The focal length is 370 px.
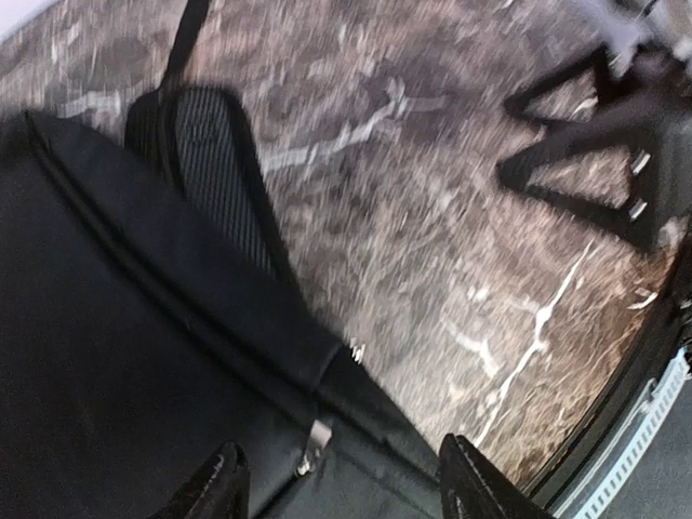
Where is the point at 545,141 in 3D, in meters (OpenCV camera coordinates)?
(0.083, -0.048, 0.126)

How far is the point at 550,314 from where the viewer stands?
0.941 ft

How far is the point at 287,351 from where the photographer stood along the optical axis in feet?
0.552

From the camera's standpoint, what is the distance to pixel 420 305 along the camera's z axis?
271 mm

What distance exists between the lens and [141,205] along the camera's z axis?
184 mm

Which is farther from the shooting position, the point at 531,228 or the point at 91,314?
the point at 531,228

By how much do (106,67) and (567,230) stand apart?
1.497 ft

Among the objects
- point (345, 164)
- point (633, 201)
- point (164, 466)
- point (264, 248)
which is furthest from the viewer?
point (345, 164)

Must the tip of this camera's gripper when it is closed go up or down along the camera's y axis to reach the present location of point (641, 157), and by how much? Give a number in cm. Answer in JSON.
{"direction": "up", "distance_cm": 9.1}

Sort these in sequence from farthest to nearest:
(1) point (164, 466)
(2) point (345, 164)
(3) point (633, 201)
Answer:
(2) point (345, 164) > (1) point (164, 466) > (3) point (633, 201)

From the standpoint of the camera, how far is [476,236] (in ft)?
0.941

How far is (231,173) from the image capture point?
0.254 metres

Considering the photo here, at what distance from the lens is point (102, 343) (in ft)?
0.493

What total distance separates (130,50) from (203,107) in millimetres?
125

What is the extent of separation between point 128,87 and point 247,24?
123 millimetres

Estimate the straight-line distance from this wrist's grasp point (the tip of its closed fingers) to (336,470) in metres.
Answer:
0.073

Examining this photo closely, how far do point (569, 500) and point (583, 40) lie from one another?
0.552 m

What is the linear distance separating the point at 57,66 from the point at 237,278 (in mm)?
310

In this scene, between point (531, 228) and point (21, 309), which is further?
point (531, 228)

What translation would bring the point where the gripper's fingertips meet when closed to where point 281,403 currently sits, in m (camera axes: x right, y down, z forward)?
(-0.027, 0.009, 0.063)

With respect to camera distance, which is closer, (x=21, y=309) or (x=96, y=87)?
(x=21, y=309)

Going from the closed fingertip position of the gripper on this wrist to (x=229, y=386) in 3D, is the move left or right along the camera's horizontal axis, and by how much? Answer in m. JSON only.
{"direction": "left", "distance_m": 0.050}

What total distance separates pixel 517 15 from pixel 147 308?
0.485m

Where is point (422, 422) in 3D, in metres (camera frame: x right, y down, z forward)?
(0.065, 0.121, 0.257)

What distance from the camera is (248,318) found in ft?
0.557

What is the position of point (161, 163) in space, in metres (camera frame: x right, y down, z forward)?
(-0.124, -0.069, 0.237)

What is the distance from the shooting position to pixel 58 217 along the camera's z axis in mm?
167
